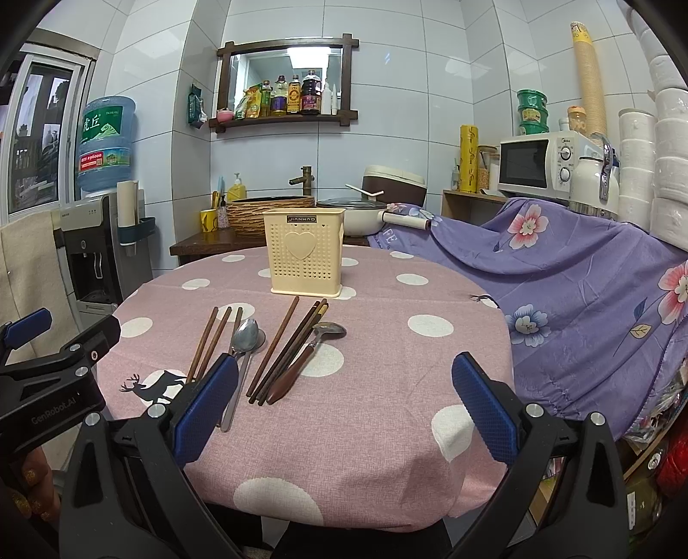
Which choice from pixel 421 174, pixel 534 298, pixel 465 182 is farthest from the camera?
pixel 421 174

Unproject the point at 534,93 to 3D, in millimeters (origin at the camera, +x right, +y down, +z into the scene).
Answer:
(799, -771, 677)

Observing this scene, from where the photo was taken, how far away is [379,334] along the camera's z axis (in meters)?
0.366

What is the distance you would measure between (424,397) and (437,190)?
4.394 ft

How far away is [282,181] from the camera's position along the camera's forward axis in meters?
1.282

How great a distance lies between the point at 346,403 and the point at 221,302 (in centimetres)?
31.7

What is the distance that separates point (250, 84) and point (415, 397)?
156.5cm

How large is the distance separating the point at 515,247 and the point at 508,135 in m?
0.684

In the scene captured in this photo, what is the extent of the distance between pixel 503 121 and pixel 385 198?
0.753 m

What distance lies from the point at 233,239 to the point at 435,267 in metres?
0.750

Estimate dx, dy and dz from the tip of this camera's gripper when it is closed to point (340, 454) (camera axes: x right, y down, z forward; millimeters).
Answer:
(-4, 110, 54)

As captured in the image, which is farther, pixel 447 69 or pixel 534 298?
pixel 447 69

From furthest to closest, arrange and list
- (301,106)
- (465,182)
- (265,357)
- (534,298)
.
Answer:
(465,182), (301,106), (534,298), (265,357)

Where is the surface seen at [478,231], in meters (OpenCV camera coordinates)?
(0.495, -0.168, 0.868)

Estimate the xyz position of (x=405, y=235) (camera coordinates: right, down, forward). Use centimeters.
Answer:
(22.2, -15.1, 92.5)

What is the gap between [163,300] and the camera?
444 mm

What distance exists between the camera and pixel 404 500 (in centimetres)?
14.2

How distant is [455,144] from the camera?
1.267 m

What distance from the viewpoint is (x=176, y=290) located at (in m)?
0.492

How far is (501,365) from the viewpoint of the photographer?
0.283 metres

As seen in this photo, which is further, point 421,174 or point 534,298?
point 421,174

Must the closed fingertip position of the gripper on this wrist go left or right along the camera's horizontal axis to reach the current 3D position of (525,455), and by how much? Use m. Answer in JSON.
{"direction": "right", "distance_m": 0.046}

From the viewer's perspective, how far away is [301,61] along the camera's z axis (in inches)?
42.13

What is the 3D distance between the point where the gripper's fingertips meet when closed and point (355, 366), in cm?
18.4

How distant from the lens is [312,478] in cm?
15.9

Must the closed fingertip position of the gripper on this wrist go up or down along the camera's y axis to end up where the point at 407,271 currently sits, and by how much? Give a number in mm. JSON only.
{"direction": "up", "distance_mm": 50}

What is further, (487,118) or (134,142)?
(487,118)
